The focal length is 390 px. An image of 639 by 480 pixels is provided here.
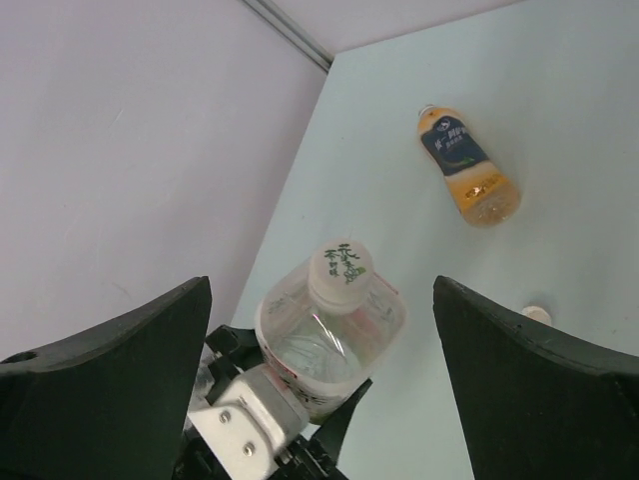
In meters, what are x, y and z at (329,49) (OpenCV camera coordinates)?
(0.014, -0.426, 0.860)

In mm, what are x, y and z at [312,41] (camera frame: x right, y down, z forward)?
(-26, -439, 850)

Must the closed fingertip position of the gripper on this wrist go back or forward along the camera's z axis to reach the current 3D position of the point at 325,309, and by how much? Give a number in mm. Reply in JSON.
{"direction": "forward", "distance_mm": 40}

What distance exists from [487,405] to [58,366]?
96 mm

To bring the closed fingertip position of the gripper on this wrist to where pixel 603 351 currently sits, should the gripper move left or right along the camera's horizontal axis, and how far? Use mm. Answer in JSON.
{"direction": "right", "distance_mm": 59}

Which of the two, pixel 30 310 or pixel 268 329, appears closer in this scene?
pixel 268 329

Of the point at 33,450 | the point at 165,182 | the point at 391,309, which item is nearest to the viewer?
the point at 33,450

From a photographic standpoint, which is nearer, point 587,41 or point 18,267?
point 587,41

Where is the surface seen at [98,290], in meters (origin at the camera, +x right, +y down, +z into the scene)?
(-0.411, 0.088, 0.705)

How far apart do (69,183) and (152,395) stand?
68.1 cm

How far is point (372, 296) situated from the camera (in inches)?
9.04

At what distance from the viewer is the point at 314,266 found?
0.185 meters

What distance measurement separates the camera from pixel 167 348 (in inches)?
4.29

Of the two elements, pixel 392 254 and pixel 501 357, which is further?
pixel 392 254

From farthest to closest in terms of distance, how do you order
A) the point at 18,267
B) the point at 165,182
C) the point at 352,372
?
the point at 165,182 → the point at 18,267 → the point at 352,372

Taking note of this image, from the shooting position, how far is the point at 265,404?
0.641 feet

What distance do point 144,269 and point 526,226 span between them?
2.157 ft

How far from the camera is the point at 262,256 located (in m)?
0.819

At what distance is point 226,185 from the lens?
822 millimetres

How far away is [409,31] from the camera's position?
0.699 meters

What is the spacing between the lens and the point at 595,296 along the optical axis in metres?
0.377

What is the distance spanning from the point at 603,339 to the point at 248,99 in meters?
0.733

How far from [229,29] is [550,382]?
0.854m

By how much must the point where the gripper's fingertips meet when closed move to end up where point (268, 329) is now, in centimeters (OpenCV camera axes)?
(-3.0, 3.2, 6.7)

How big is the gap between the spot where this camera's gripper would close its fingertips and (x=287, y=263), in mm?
606

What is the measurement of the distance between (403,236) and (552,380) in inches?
19.90

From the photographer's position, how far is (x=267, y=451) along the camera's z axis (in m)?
0.188
